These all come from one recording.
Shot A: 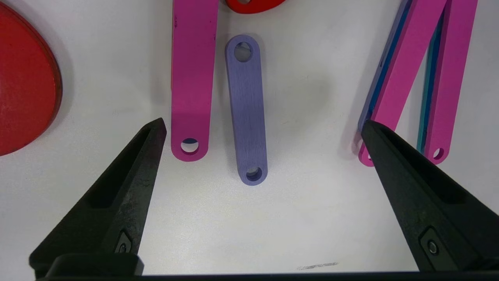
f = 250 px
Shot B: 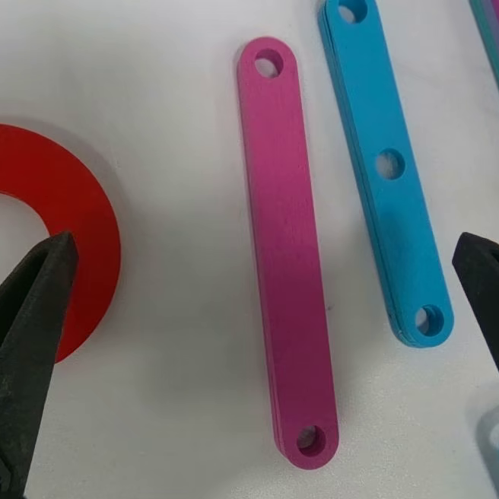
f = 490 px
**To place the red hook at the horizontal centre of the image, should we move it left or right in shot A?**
right

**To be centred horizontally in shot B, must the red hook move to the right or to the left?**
right

